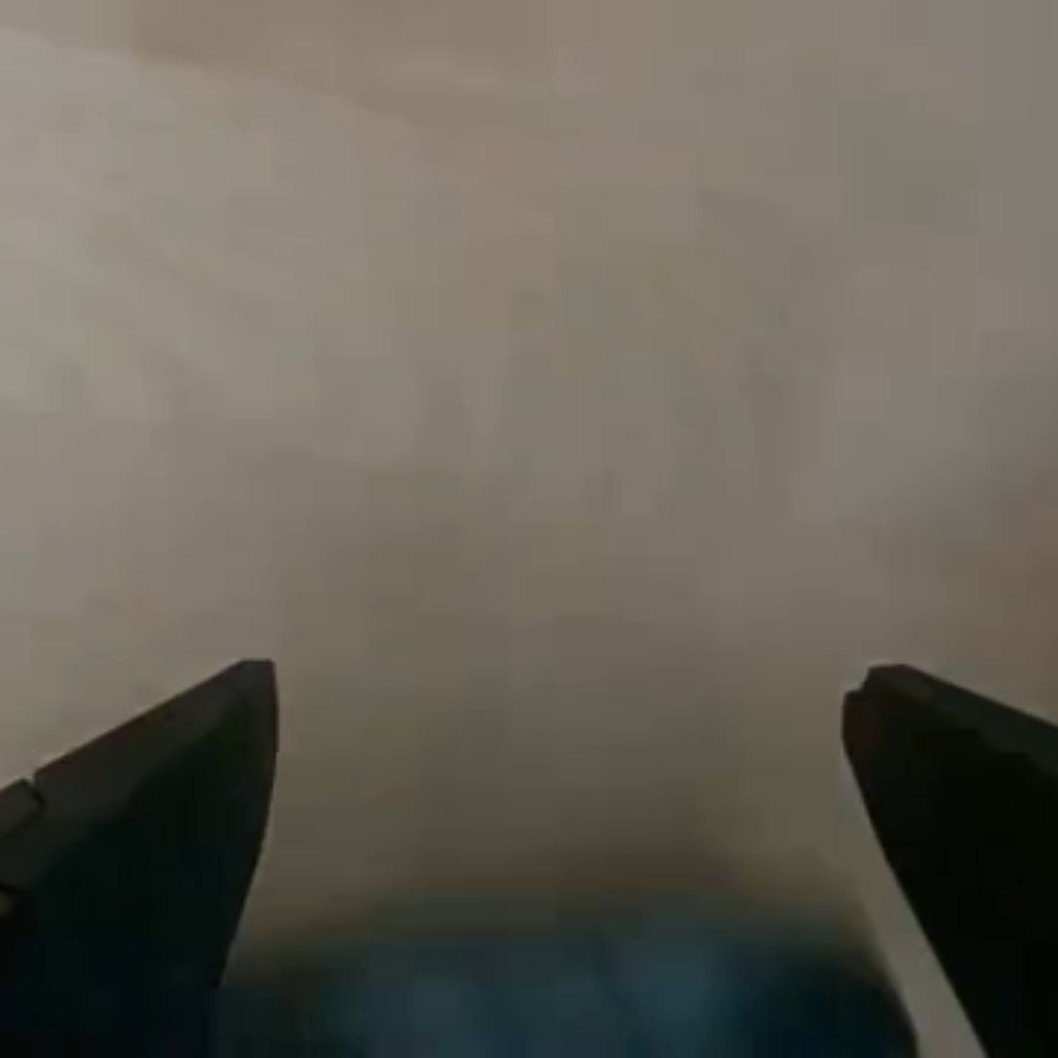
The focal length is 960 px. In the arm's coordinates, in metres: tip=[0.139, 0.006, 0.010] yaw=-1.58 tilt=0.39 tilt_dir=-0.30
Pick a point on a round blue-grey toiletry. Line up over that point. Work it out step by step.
Round blue-grey toiletry: at (548, 985)
Going straight down, the gripper lands at: (522, 671)
Error right in the picture ≈ 0.003 m
Error up in the picture ≈ -0.043 m
Picture right, in the arm's axes = (cos(yaw), sin(yaw)) = (cos(-1.58), sin(-1.58)) = (-0.009, -1.000)
Picture up, in the arm's axes = (-sin(yaw), cos(yaw)) = (1.000, -0.009)
Move = error right · picture right + error up · picture up = 0.003 · (-0.009, -1.000) + (-0.043) · (1.000, -0.009) = (-0.043, -0.003) m
New position = tip + move = (0.139, 0.006) + (-0.043, -0.003) = (0.096, 0.003) m
Length of the move = √((-0.043)² + (-0.003)²) = 0.043 m
Lined up before the move (within 0.02 m)? 0.043 ≥ 0.02, so no
